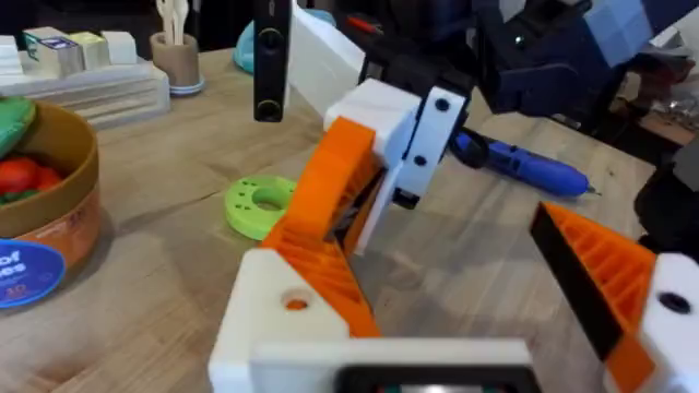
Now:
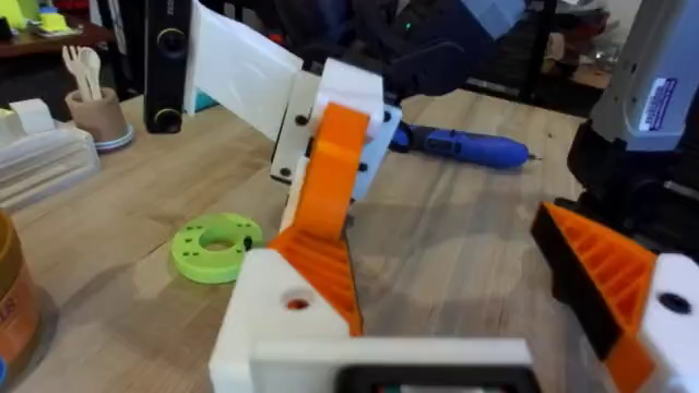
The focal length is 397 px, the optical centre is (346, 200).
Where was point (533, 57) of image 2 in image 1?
[603, 93]
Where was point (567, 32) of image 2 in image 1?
[645, 74]
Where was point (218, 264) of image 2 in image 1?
[266, 223]
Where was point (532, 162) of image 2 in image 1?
[590, 195]
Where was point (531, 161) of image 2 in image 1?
[589, 194]
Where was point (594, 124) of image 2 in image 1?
[677, 171]
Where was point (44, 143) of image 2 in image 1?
[124, 75]
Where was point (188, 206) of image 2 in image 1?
[244, 163]
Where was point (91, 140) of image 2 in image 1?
[167, 82]
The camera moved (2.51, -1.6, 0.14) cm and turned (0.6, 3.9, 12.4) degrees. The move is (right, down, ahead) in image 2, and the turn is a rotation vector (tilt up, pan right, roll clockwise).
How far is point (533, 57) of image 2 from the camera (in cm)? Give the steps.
In image 1: (603, 93)
Lens distortion: small
Without the rotation = (603, 93) rotated by (-0.6, -3.9, -12.4) degrees = (539, 54)
Shift in x = 539 − 533 = 6 px, too small to triangulate
Depth ≈ 151.9 cm
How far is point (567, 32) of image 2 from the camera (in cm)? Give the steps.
In image 1: (645, 74)
Lens distortion: small
Without the rotation = (645, 74) rotated by (-0.6, -3.9, -12.4) degrees = (573, 29)
Shift in x = 573 − 567 = 6 px, too small to triangulate
Depth ≈ 174.1 cm
